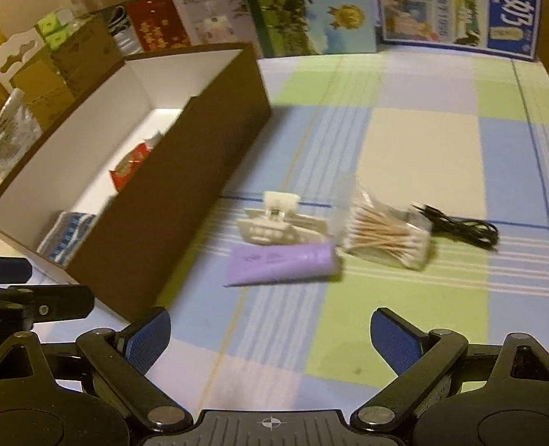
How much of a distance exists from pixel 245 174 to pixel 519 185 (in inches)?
12.62

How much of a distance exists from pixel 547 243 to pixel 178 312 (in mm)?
374

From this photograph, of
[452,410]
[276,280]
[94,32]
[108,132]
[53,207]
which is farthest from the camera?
[94,32]

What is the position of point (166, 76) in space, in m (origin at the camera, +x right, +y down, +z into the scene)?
(-0.167, -0.228, 0.505)

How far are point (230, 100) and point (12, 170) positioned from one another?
302 mm

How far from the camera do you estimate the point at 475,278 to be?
28.1 centimetres

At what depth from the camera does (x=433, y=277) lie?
0.966 feet

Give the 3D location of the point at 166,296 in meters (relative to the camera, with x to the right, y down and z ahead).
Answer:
(-0.110, 0.075, 0.348)

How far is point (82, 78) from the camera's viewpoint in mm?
1107

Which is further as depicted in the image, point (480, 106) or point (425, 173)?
point (480, 106)

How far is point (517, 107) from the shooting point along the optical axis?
0.392 metres

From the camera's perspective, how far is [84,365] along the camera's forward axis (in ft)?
0.253

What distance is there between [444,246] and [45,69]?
1286 mm

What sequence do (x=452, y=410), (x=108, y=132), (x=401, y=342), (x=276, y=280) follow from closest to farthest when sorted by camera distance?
(x=452, y=410), (x=401, y=342), (x=276, y=280), (x=108, y=132)

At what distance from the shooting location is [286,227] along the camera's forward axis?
31.7 cm

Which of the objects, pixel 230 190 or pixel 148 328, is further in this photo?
pixel 230 190

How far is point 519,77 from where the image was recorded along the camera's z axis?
428 millimetres

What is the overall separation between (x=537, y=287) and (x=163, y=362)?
0.351 meters

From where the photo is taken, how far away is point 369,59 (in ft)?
1.729

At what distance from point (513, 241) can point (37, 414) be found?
36.6 cm

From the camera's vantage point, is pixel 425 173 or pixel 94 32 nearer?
pixel 425 173

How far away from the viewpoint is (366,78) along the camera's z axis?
1.631 feet

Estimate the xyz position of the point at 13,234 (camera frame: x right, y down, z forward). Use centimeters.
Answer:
(-35.2, 1.5, 38.8)
